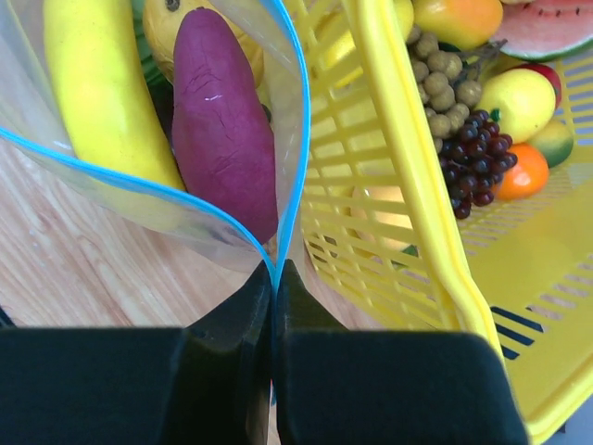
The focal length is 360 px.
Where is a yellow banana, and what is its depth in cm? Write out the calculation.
Location: (97, 92)
Endpoints: (59, 111), (145, 86)
Size in the image = sqrt((145 - 59)^2 + (111 - 86)^2) = 90 px
Real size ≈ 3.4 cm
Distance = focal length * real size / size in the image = 360 * 3.4 / 90 = 13.6 cm
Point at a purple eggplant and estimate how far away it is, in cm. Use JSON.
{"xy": [222, 120], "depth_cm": 13.7}
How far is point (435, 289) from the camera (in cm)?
16.6
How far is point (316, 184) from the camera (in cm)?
27.5
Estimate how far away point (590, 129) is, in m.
0.447
